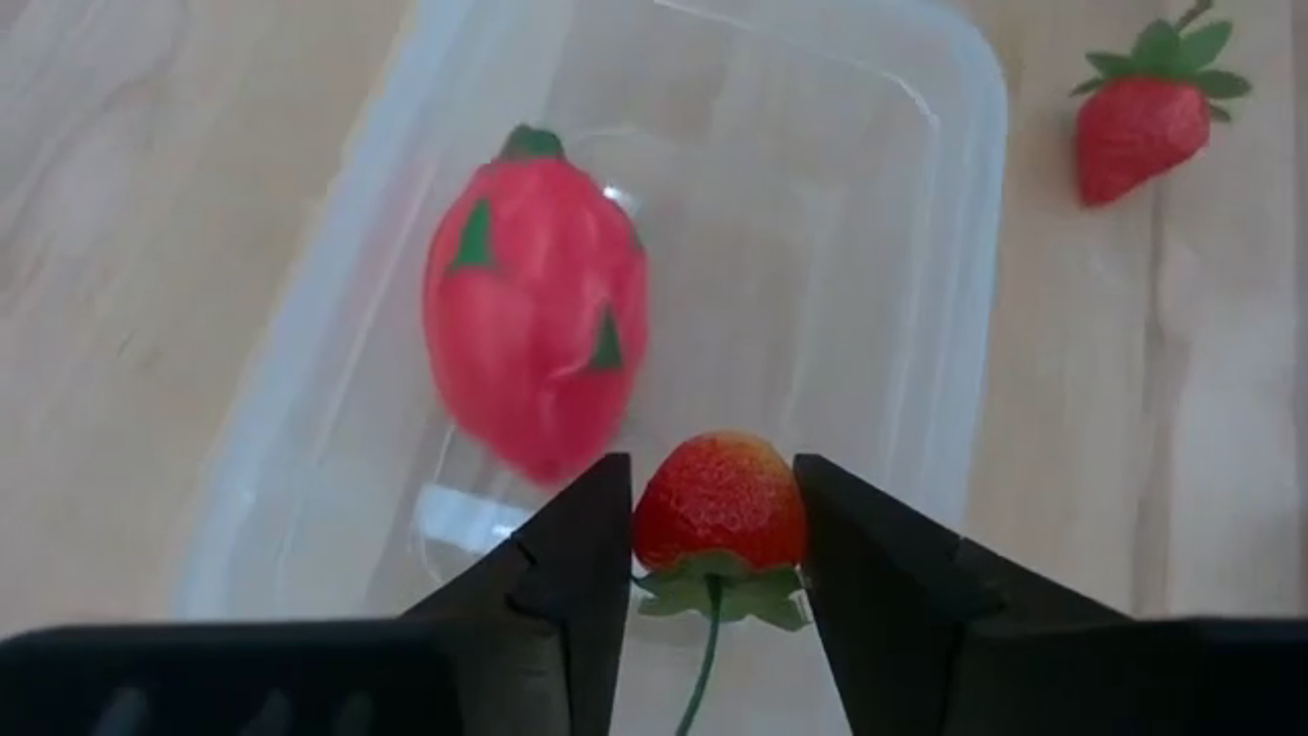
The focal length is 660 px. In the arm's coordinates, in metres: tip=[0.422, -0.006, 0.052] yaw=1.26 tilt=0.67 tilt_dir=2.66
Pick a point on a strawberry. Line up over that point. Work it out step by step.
Strawberry: at (720, 506)
Going straight down, the gripper lands at: (720, 489)
Gap right in the image ≈ -0.004 m
Gap up in the image ≈ -0.004 m
Image right, in the arm's axes = (cos(yaw), sin(yaw)) = (cos(1.26), sin(1.26)) = (0.306, 0.952)
Image up, in the arm's axes = (-sin(yaw), cos(yaw)) = (-0.952, 0.306)
Move = gap right × image right + gap up × image up = -0.004 × (0.306, 0.952) + (-0.004) × (-0.952, 0.306) = (0.003, -0.005) m
New position = tip + move = (0.422, -0.006) + (0.003, -0.005) = (0.425, -0.011) m
Distance to move = √(0.003² + (-0.005)²) = 0.006 m
Lined up before moving (within 0.02 m)? 0.006 < 0.02, so yes
